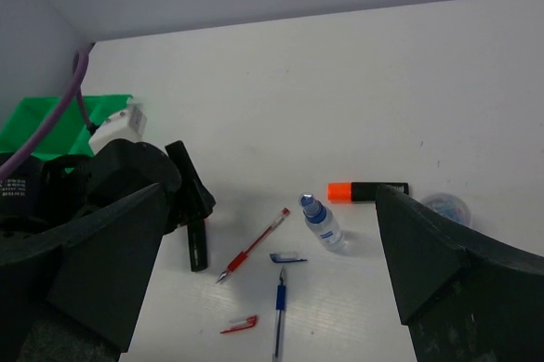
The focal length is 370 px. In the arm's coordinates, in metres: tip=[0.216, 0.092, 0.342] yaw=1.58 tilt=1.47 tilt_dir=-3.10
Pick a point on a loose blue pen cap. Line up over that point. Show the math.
Loose blue pen cap: pixel (286, 257)
Spot straight below the gripper: (377, 319)
Gap right in the picture ≈ -0.106 m
Gap up in the picture ≈ 0.079 m
Picture right, in the arm's axes = (cos(yaw), sin(yaw)) = (cos(1.58), sin(1.58)) = (-0.009, 1.000)
Picture up, in the arm's axes = (-sin(yaw), cos(yaw)) = (-1.000, -0.009)
Move = gap right * picture right + gap up * picture up = -0.106 * (-0.009, 1.000) + 0.079 * (-1.000, -0.009) = (-0.078, -0.107) m
Target = tip + move = (0.216, 0.092) + (-0.078, -0.107) = (0.138, -0.015) m
Length of the move = sqrt((-0.078)^2 + (-0.107)^2) = 0.132 m
Already lined up (within 0.02 m)? 0.132 >= 0.02, so no
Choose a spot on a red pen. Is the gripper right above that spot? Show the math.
Red pen: pixel (253, 247)
Spot straight below the gripper: (377, 319)
Gap right in the picture ≈ -0.155 m
Gap up in the picture ≈ 0.097 m
Picture right, in the arm's axes = (cos(yaw), sin(yaw)) = (cos(1.58), sin(1.58)) = (-0.009, 1.000)
Picture up, in the arm's axes = (-sin(yaw), cos(yaw)) = (-1.000, -0.009)
Move = gap right * picture right + gap up * picture up = -0.155 * (-0.009, 1.000) + 0.097 * (-1.000, -0.009) = (-0.096, -0.156) m
Target = tip + move = (0.216, 0.092) + (-0.096, -0.156) = (0.120, -0.064) m
Length of the move = sqrt((-0.096)^2 + (-0.156)^2) = 0.183 m
Lined up (within 0.02 m)? 0.183 >= 0.02, so no
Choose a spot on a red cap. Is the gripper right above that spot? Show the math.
Red cap: pixel (238, 325)
Spot straight below the gripper: (377, 319)
Gap right in the picture ≈ -0.171 m
Gap up in the picture ≈ 0.000 m
Picture right, in the arm's axes = (cos(yaw), sin(yaw)) = (cos(1.58), sin(1.58)) = (-0.009, 1.000)
Picture up, in the arm's axes = (-sin(yaw), cos(yaw)) = (-1.000, -0.009)
Move = gap right * picture right + gap up * picture up = -0.171 * (-0.009, 1.000) + 0.000 * (-1.000, -0.009) = (0.002, -0.171) m
Target = tip + move = (0.216, 0.092) + (0.002, -0.171) = (0.218, -0.079) m
Length of the move = sqrt(0.002^2 + (-0.171)^2) = 0.171 m
Lined up (within 0.02 m)? 0.171 >= 0.02, so no
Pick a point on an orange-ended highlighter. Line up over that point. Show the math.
Orange-ended highlighter: pixel (368, 191)
Spot straight below the gripper: (377, 319)
Gap right in the picture ≈ 0.010 m (as if seen from straight overhead; perspective puts the point's pixel left of the landing spot)
Gap up in the picture ≈ 0.152 m
Picture right, in the arm's axes = (cos(yaw), sin(yaw)) = (cos(1.58), sin(1.58)) = (-0.009, 1.000)
Picture up, in the arm's axes = (-sin(yaw), cos(yaw)) = (-1.000, -0.009)
Move = gap right * picture right + gap up * picture up = 0.010 * (-0.009, 1.000) + 0.152 * (-1.000, -0.009) = (-0.152, 0.009) m
Target = tip + move = (0.216, 0.092) + (-0.152, 0.009) = (0.064, 0.101) m
Length of the move = sqrt((-0.152)^2 + 0.009^2) = 0.152 m
Already lined up (within 0.02 m)? 0.152 >= 0.02, so no
